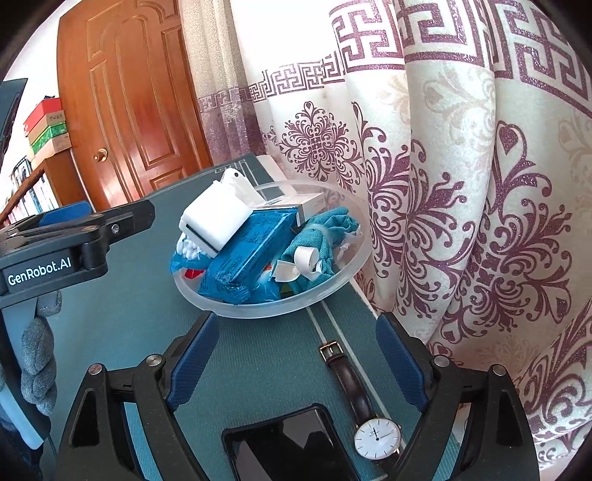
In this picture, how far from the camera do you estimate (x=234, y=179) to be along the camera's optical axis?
24.4 centimetres

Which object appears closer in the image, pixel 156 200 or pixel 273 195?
pixel 273 195

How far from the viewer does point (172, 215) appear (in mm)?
401

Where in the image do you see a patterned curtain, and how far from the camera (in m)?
(463, 222), 0.082 m

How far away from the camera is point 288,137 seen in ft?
1.133

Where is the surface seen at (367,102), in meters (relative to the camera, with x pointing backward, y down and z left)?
(-0.109, -0.087, -0.041)

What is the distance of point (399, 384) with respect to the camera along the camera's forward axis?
2.95 inches

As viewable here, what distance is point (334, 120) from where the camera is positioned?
0.232 metres

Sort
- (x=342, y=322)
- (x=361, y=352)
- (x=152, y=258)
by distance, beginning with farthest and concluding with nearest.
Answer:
(x=152, y=258) > (x=342, y=322) > (x=361, y=352)

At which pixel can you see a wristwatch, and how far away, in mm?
[374, 437], 102 mm

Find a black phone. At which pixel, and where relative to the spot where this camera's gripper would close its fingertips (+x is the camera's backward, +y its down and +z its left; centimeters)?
(285,444), offset (2.3, 8.7, 0.9)

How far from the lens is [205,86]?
18.96 inches

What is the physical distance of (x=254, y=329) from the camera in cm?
19.0

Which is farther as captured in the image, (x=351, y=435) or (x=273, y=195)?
(x=273, y=195)

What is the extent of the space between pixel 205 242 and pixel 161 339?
117mm

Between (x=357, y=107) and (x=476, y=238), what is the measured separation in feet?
0.347

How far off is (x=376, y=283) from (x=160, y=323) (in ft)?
0.735

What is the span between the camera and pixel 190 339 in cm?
8.3

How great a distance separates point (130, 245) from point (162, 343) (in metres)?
0.268

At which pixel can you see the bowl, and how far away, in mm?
[259, 309], 163 mm

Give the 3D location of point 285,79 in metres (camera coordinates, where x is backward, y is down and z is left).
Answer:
(-0.277, -0.262, 0.017)
